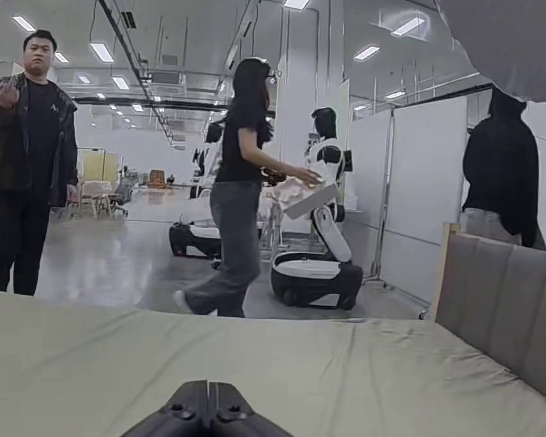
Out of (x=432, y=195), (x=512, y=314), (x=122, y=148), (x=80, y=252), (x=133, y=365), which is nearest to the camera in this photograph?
(x=133, y=365)

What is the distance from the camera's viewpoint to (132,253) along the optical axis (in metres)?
4.150

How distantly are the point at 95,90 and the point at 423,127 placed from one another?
7.474 m

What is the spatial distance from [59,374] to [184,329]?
1.402ft

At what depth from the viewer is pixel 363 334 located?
3.760ft

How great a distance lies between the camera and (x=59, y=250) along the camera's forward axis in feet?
12.357

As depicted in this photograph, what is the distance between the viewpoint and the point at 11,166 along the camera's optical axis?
1.498 m

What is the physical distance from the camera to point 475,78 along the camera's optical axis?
7.982 m

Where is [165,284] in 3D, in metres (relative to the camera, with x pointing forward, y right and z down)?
(3.084, -0.939, 0.582)

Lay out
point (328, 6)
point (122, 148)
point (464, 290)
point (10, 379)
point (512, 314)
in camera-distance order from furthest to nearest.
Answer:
point (122, 148), point (328, 6), point (464, 290), point (512, 314), point (10, 379)

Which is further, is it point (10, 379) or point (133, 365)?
point (133, 365)

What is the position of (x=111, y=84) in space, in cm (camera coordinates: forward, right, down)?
(767.4, -369.2, -322.6)

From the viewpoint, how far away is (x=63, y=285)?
2.587m

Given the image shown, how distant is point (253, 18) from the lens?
7000 mm

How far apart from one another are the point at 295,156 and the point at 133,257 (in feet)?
11.749

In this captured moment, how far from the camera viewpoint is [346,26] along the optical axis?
7268 mm

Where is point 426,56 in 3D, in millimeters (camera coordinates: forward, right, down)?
(8165, 3947, -3989)

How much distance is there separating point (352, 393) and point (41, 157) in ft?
5.880

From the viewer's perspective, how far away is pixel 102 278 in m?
2.975

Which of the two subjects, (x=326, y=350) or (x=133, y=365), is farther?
(x=326, y=350)

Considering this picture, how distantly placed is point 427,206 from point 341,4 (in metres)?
5.302

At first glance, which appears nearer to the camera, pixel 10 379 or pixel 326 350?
pixel 10 379

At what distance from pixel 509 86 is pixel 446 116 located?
1.613 meters
